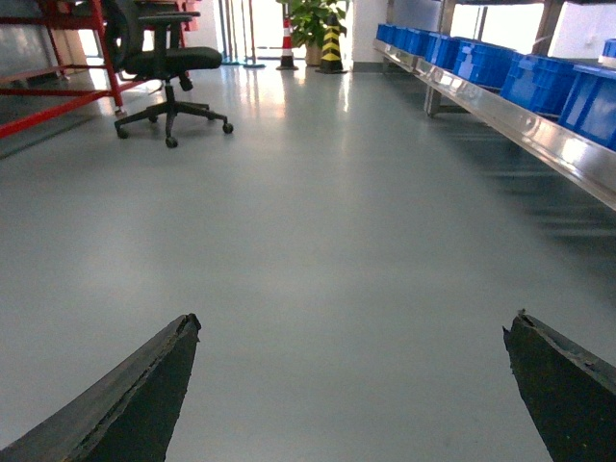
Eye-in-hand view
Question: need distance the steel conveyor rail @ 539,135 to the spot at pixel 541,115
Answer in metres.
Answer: 0.099m.

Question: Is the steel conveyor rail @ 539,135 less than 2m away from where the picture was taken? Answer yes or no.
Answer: Yes.

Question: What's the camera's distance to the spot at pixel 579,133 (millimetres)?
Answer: 1011mm.

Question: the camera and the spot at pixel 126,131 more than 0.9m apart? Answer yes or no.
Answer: Yes.

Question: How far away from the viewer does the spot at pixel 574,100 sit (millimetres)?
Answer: 1039mm.

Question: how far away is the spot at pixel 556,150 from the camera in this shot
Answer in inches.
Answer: 41.0in.

